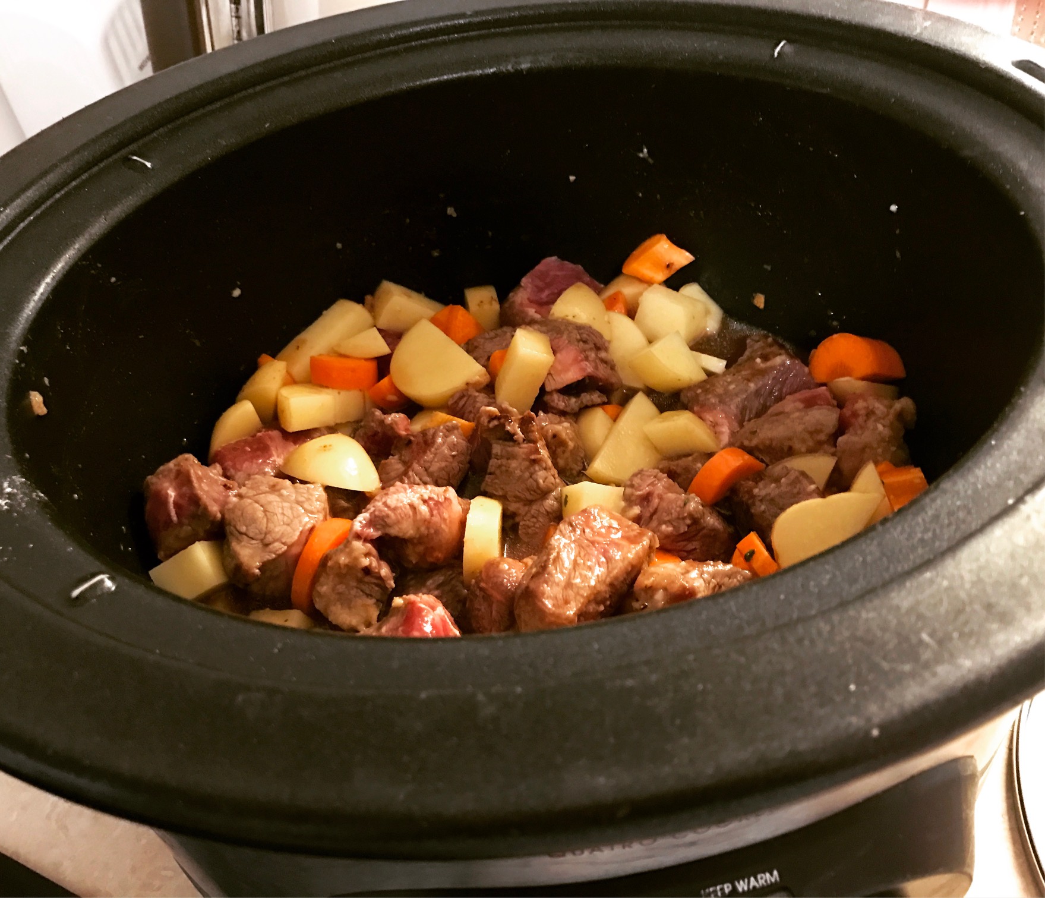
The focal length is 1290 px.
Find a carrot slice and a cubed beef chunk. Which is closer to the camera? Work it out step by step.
Carrot slice: pixel (855, 359), depth ~ 44.1 cm
Cubed beef chunk: pixel (582, 570), depth ~ 35.5 cm
Comparison: 35.5 < 44.1
Closer: cubed beef chunk
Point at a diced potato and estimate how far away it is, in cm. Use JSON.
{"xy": [819, 525], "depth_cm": 38.6}
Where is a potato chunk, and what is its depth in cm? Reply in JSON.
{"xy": [324, 337], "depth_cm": 46.9}
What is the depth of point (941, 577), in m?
0.280
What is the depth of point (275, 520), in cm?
40.9
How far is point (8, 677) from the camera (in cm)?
28.4
